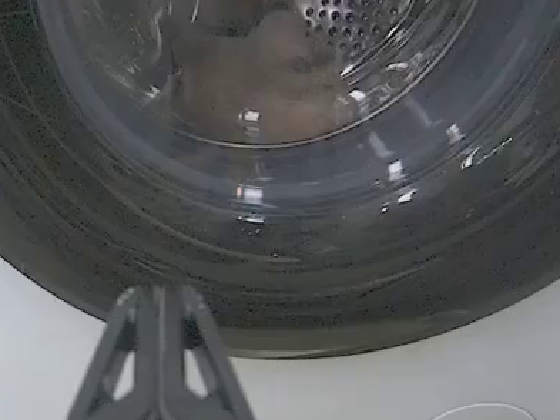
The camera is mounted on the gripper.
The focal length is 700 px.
pixel x=439, y=17 observed depth (cm): 47.0
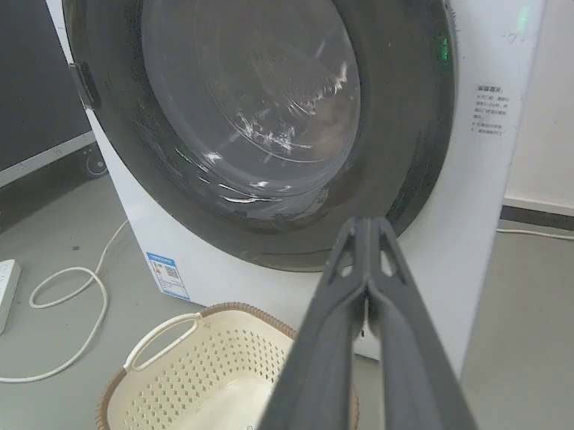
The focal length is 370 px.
pixel x=120, y=126 observed depth (cm): 55.0
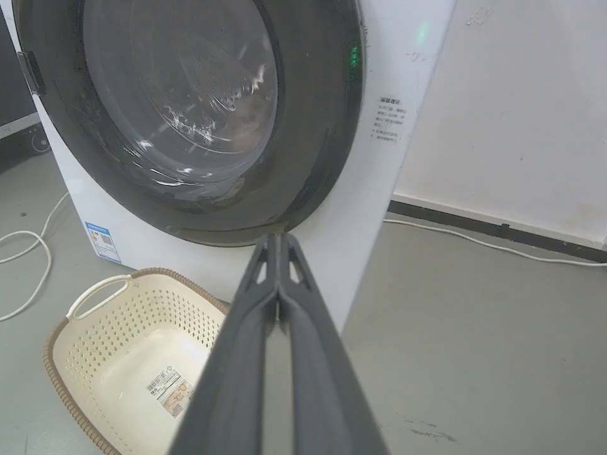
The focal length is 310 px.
pixel x=202, y=67 observed depth (cm): 40.9
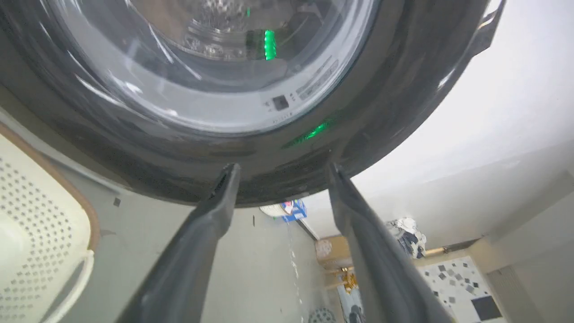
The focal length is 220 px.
pixel x=63, y=188 observed depth (cm): 31.8
